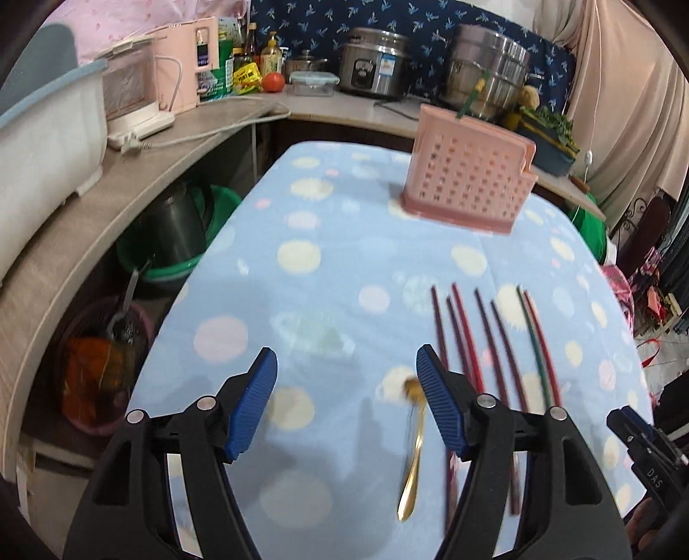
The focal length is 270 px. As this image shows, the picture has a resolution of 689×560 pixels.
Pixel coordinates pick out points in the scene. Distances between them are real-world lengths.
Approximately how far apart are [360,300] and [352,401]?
0.097 metres

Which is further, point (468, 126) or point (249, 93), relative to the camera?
point (249, 93)

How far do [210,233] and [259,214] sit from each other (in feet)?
1.302

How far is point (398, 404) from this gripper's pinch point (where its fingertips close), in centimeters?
9.2

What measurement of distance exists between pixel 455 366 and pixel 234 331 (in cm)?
19.5

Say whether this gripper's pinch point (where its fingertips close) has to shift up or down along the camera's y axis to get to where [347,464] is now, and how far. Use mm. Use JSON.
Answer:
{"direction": "down", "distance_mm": 94}

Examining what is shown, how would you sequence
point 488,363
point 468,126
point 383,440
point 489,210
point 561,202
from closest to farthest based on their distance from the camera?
point 383,440 < point 488,363 < point 468,126 < point 489,210 < point 561,202

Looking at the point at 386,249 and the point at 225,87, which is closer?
the point at 386,249

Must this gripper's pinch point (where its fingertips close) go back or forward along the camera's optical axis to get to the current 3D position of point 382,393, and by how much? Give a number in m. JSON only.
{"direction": "forward", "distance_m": 0.060}

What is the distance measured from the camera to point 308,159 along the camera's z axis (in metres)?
0.442

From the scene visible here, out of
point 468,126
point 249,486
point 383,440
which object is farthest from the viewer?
point 468,126

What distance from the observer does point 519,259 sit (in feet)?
1.050

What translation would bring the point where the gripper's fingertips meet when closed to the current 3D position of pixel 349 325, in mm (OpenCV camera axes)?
(4, 5, 98)

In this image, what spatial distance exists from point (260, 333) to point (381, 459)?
0.458ft

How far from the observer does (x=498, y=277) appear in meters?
0.290

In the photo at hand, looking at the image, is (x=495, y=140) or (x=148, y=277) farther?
(x=148, y=277)

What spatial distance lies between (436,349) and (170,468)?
243 millimetres

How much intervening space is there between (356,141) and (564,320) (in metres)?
0.580

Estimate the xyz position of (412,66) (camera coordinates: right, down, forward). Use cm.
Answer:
(28.7, -90.5, 83.3)

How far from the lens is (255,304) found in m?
0.231

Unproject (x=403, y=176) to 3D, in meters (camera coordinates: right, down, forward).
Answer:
(0.102, -0.180, 0.432)

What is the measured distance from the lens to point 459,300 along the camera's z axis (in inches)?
10.24

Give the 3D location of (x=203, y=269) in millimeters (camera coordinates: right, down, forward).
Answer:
(-149, -11, 250)

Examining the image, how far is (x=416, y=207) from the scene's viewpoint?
349mm

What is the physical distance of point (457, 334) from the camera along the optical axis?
0.232 meters

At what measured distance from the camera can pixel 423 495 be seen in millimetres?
137

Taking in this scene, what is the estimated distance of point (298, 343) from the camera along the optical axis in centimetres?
21.1
